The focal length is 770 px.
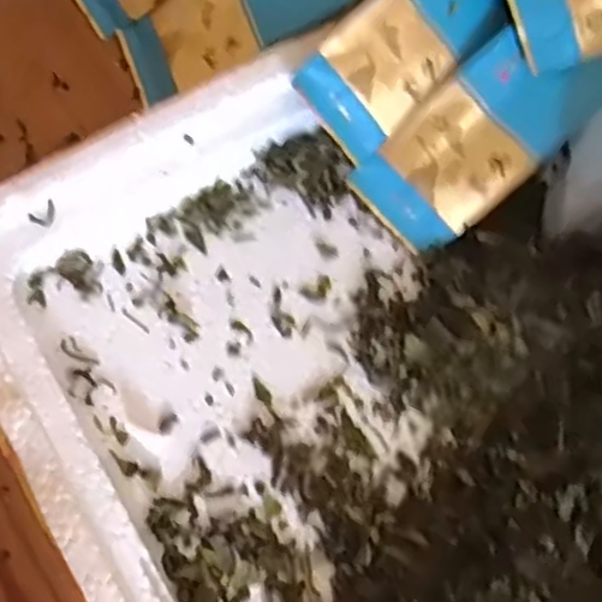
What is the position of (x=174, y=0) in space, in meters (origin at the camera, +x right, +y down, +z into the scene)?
(-0.069, -0.160, 0.406)

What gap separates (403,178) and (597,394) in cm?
12.8

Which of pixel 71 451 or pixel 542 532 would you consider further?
pixel 542 532

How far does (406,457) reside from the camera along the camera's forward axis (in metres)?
0.368

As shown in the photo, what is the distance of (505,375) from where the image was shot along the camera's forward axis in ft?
1.230

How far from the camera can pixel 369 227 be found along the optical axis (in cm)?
39.3

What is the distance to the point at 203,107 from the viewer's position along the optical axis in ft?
1.179

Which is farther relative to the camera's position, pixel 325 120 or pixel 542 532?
pixel 325 120

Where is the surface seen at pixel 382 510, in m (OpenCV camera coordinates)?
(0.033, 0.092, 0.352)

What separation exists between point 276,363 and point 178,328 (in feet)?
0.160

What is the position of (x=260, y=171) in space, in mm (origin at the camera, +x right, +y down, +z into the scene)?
(-22, -65, 388)

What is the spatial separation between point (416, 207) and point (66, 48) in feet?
0.675

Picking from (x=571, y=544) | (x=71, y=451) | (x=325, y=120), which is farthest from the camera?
(x=325, y=120)

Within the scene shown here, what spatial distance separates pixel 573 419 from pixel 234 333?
151 mm

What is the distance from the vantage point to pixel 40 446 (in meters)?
0.310

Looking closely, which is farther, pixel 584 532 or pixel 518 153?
pixel 518 153

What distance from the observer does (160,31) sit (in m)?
0.410

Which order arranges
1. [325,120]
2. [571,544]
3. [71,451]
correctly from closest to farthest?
1. [71,451]
2. [571,544]
3. [325,120]

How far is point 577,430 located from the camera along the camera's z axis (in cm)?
35.7

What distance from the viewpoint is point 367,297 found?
1.256 ft

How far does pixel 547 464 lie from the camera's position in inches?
14.05

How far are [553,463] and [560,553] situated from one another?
0.037 meters

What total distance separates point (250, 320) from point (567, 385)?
0.141 meters
